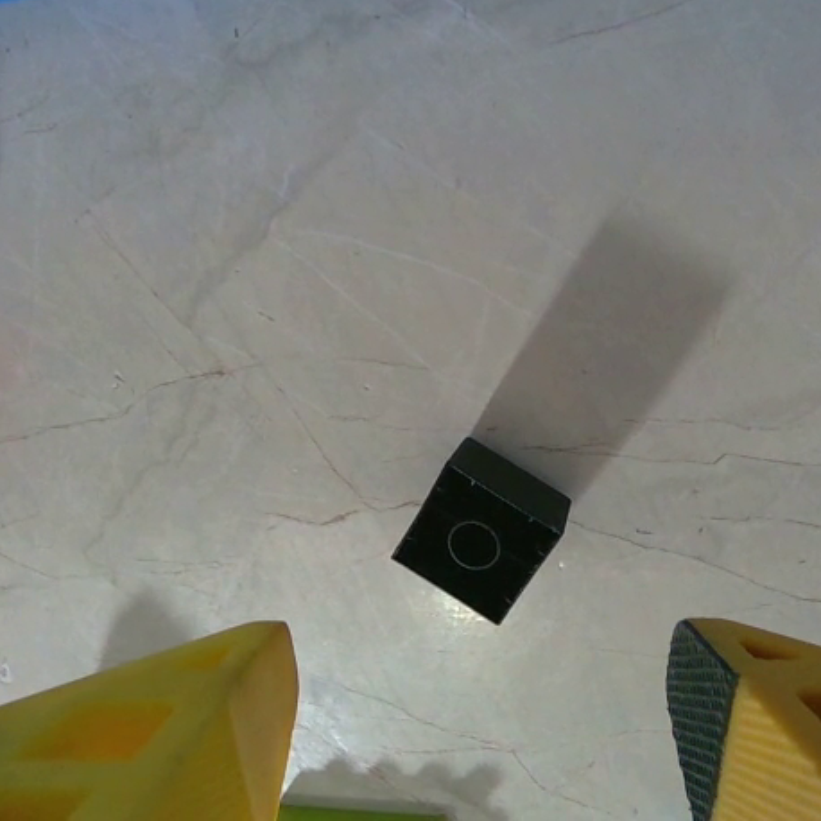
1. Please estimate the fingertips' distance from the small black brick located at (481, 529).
0.076 m
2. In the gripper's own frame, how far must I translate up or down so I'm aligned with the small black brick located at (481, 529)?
down 0.032 m
